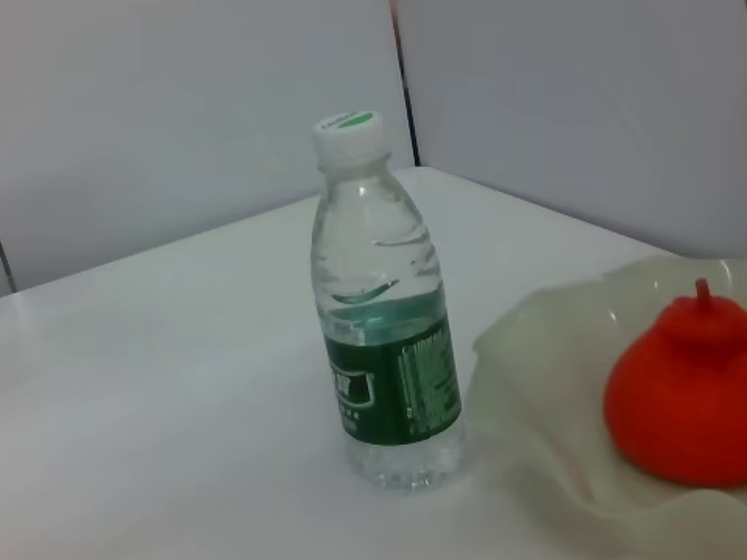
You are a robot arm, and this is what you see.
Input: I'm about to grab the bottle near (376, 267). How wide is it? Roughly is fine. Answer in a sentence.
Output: The bottle near (376, 267) has a width of 6 cm.
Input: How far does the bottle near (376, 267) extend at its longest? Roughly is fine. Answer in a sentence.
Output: The maximum extent of the bottle near (376, 267) is roughly 19 cm.
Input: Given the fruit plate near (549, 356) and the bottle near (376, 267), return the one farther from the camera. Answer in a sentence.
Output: Checking the fruit plate near (549, 356) against the bottle near (376, 267), the farther from the camera turns out to be the fruit plate.
